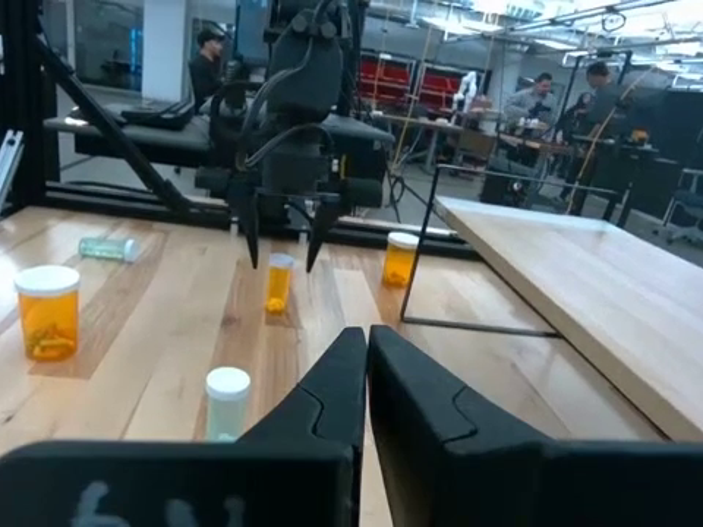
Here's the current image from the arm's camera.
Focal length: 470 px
> Am I, at my fingertips, closer than 22 inches to the cap @ (x=280, y=264)? (Y/N)
Y
